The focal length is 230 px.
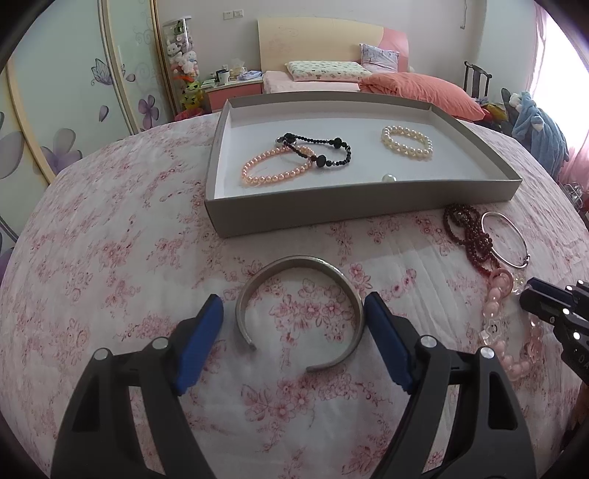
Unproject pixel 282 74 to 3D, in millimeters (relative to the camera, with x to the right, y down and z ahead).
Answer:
(-92, -1353, 1486)

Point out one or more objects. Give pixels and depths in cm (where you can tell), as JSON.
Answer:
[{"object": "silver cuff bangle", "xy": [300, 306]}, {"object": "black bead bracelet", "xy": [317, 149]}, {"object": "grey tray", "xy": [364, 199], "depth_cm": 13.9}, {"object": "loose pearl", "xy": [389, 178]}, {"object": "white pearl bracelet", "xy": [406, 142]}, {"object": "peach pearl bracelet", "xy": [276, 165]}]

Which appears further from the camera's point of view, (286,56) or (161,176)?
(286,56)

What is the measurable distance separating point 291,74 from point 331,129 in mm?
1620

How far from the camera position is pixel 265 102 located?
0.834 feet

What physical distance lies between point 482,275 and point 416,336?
0.11 metres

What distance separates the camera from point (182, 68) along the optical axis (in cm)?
128.0

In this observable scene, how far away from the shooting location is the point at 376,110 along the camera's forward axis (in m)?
0.28

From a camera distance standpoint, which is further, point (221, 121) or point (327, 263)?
point (221, 121)

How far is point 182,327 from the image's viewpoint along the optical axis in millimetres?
81

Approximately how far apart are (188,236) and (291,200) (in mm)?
80

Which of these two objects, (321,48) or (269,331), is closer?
(269,331)

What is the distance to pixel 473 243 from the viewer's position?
0.14m

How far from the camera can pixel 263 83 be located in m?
1.45

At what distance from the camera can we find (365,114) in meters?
0.27

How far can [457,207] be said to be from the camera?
159 mm

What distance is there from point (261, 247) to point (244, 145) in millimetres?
134

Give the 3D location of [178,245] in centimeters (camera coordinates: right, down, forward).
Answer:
(-8.2, 0.4, 14.6)
